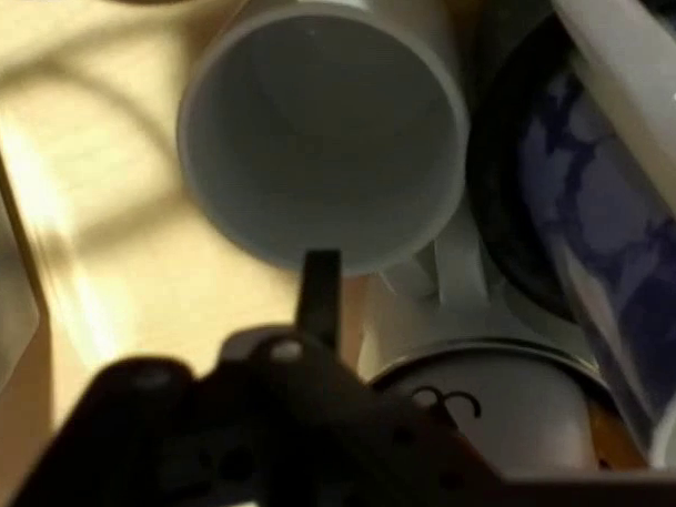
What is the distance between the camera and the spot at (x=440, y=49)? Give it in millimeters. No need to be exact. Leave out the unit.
207
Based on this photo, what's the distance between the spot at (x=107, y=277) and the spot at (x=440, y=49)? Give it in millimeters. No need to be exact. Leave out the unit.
194
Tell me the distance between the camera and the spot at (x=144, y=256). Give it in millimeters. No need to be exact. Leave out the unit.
337
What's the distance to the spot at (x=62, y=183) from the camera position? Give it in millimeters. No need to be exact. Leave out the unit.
321
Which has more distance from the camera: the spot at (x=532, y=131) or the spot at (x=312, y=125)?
spot at (x=312, y=125)
